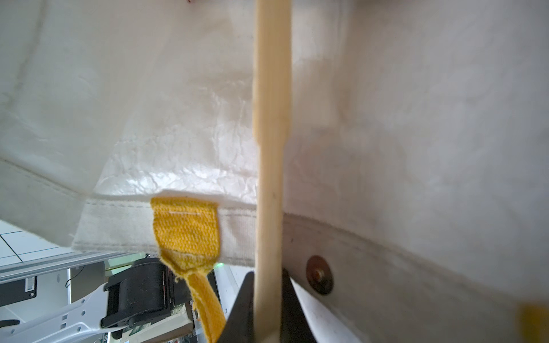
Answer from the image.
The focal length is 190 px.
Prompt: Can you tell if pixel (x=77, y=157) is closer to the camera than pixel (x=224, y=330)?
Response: no

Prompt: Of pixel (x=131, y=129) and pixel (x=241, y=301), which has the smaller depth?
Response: pixel (x=241, y=301)

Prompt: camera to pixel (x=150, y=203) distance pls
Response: 0.106 m

